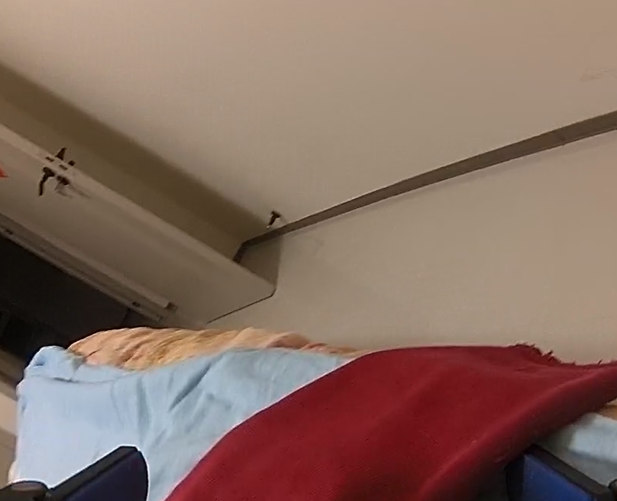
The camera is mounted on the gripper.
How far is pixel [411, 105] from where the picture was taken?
141.9 cm

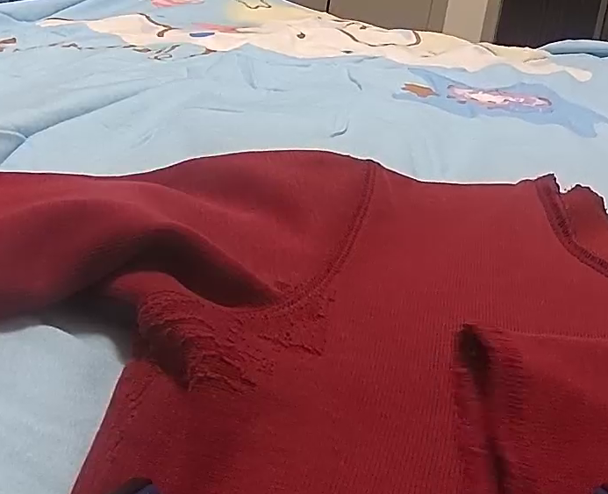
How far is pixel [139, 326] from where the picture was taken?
19.7 cm

